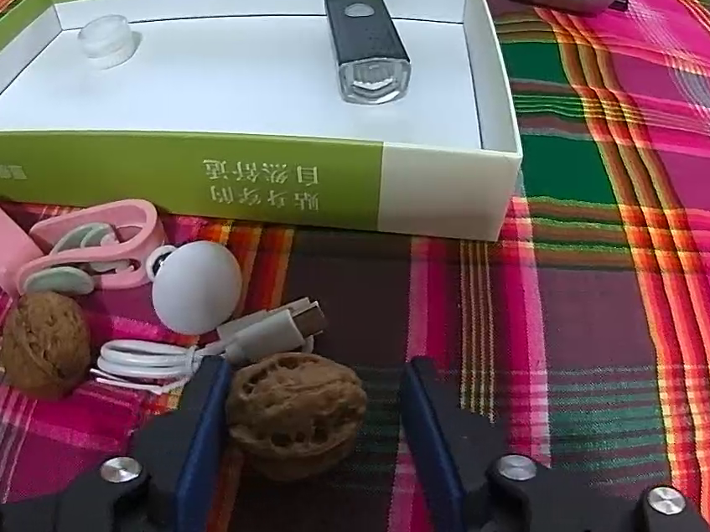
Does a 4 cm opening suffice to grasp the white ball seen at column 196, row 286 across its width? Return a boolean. true
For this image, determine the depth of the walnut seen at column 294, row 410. It's 10.2 cm away.
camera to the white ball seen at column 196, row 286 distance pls That's 12.8 cm.
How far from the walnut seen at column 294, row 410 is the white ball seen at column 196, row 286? It comes to 4.3 cm.
